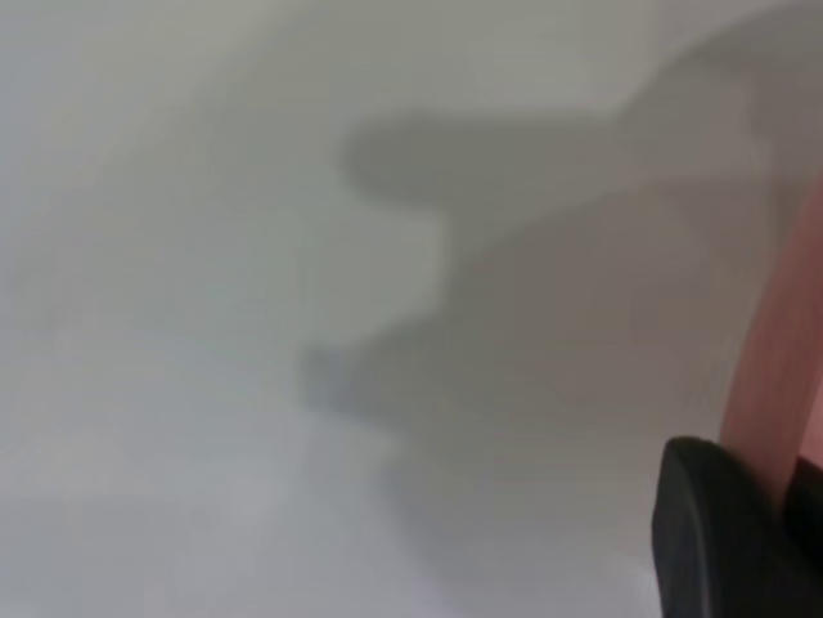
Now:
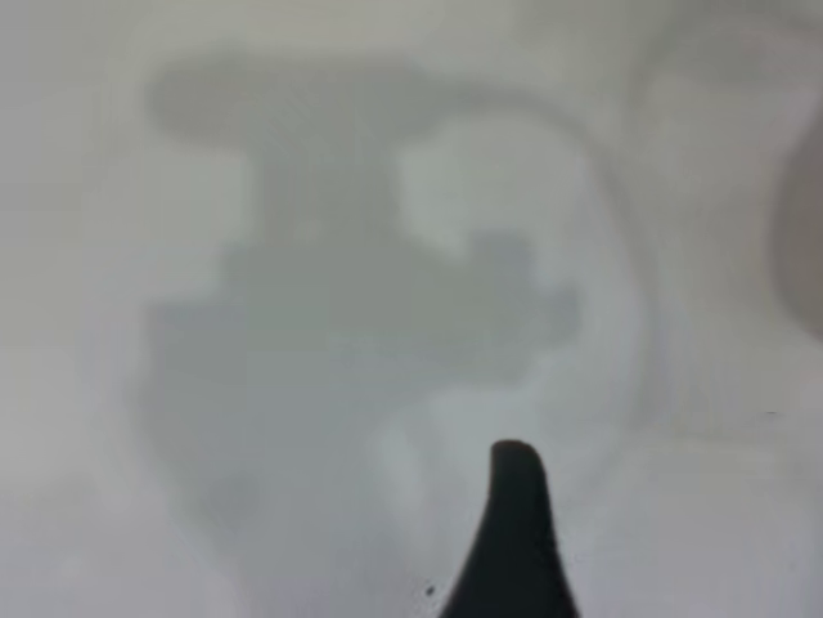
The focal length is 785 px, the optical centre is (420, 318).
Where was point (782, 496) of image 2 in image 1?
out of view
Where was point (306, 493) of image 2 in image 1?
[633, 575]
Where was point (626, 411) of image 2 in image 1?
out of view
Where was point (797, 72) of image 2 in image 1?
out of view
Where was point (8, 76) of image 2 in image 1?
[345, 177]
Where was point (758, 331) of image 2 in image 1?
out of view
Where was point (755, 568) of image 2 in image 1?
out of view
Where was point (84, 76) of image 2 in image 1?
[411, 170]
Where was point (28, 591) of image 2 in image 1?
out of view
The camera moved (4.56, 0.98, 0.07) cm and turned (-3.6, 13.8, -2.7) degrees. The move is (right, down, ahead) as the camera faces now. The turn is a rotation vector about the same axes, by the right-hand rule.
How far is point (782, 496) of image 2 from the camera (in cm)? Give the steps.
In image 1: out of view, so can't triangulate
Depth ≈ 33.9 cm
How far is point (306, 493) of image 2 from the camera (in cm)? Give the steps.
In image 1: (633, 575)
Lens distortion: small
Without the rotation = (633, 575) rotated by (3.6, -13.8, 2.7) degrees = (426, 519)
Shift in x = 426 - 306 = 120 px
Pixels from centre = 426 - 420 = 6 px
Depth = (focal length × move right - pixels from centre × move ahead) / shift = (785 × 4.56 - 6 × 0.07) / 120 = (3579.6 - 0.42) / 120 = 3579.18 / 120 = 29.8 cm
